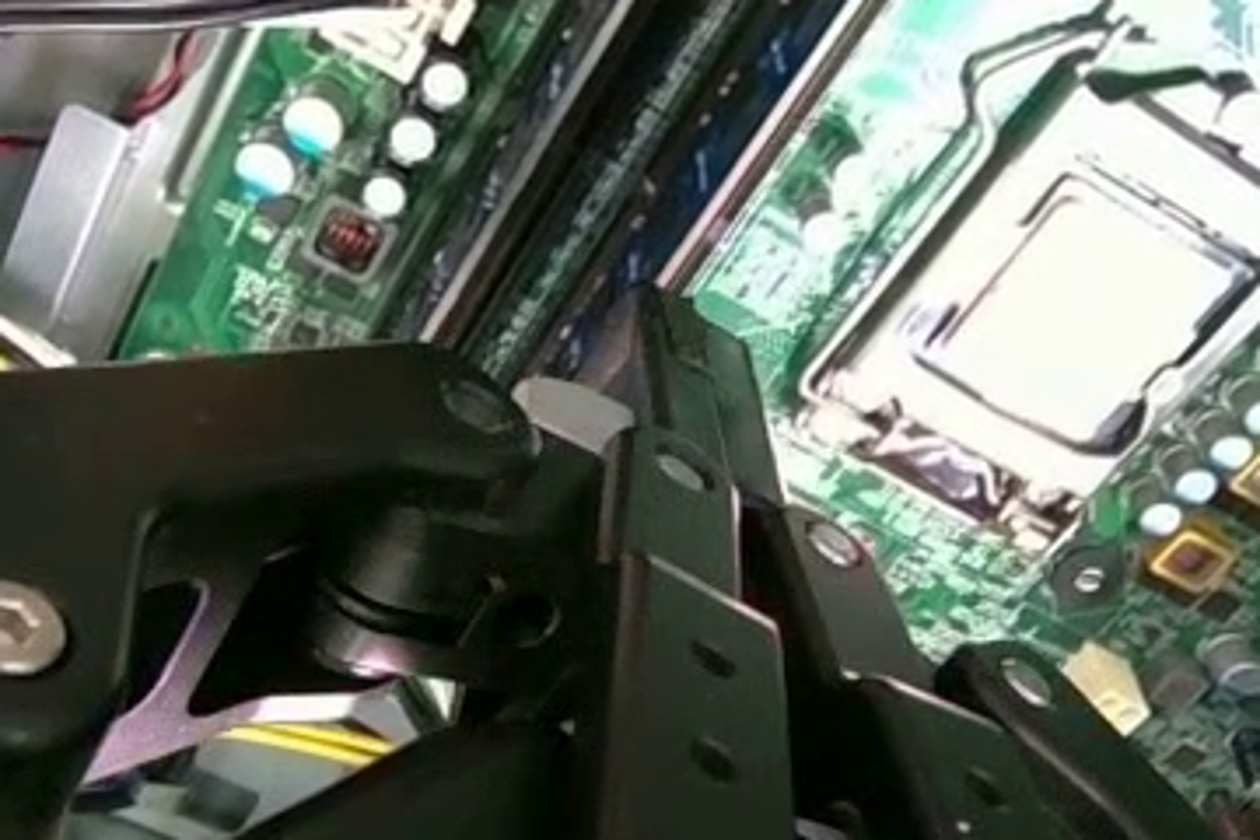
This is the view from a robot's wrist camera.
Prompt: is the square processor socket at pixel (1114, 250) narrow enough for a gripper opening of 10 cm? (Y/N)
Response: Y

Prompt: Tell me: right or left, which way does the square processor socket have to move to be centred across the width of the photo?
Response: left

